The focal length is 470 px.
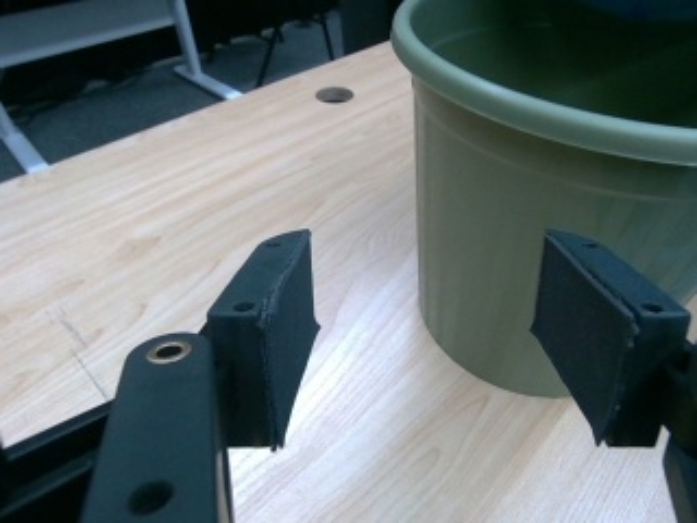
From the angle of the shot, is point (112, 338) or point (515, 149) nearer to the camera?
point (515, 149)

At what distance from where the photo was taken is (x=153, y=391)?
6.4cm

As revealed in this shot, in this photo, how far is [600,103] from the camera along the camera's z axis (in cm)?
30.2

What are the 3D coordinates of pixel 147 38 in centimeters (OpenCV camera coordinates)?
(-88.7, -99.1, 215.5)

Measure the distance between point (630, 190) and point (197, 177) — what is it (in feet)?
1.334

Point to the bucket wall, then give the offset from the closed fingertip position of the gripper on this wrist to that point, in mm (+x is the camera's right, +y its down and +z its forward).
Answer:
(582, 205), offset (74, -29, 71)

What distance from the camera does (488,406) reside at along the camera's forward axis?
29.1cm

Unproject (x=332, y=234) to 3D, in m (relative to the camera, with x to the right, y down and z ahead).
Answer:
(-0.013, -0.024, 0.412)

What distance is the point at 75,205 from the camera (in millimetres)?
451

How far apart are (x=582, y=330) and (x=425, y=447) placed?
21.2 cm

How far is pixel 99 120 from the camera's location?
1.906m

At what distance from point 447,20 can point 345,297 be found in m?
0.199

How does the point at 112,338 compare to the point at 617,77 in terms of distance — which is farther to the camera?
the point at 112,338

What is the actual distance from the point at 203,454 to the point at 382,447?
24.1 centimetres

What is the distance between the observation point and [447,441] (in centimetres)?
27.6

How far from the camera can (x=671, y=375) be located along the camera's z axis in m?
0.069

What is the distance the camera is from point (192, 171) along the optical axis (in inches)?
19.26
